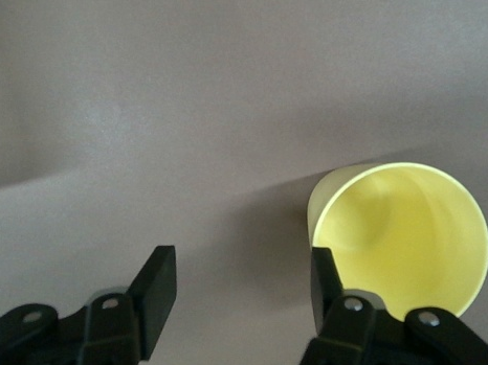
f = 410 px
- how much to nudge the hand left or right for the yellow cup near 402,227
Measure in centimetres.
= right: 9.0
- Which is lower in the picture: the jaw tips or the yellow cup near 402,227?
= the jaw tips
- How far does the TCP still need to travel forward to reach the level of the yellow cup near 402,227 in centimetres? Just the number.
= 7.5
